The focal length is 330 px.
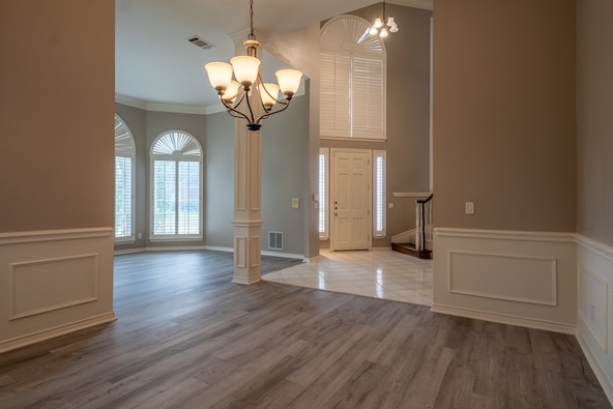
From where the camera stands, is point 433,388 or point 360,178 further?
point 360,178

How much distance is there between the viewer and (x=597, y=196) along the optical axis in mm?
2421

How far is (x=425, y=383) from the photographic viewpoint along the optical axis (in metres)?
2.18

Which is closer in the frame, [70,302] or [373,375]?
[373,375]

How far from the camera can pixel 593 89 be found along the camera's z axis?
2.51m

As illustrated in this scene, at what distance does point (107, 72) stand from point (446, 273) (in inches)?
159

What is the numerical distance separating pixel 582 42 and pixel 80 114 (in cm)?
445

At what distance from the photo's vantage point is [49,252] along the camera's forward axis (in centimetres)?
288

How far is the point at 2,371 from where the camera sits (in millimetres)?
2310

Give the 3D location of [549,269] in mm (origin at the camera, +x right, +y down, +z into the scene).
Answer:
(2298, 618, 3134)

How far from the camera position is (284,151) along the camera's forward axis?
708 centimetres

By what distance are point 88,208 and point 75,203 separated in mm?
127

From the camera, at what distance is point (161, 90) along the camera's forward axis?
7267 millimetres

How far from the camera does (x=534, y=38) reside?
316 centimetres

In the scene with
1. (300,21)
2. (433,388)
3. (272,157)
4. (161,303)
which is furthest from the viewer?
(272,157)

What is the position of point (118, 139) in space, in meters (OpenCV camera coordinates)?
(-4.30, -1.49, 7.57)

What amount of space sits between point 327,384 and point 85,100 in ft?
10.5

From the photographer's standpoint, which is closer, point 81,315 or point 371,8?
point 81,315

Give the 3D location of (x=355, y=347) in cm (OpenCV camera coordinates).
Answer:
(41, 118, 273)

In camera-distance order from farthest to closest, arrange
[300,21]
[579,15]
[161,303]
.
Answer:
[300,21] > [161,303] > [579,15]

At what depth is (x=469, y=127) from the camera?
343 centimetres

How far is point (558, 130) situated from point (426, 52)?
630 centimetres

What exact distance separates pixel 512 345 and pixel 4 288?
4178mm
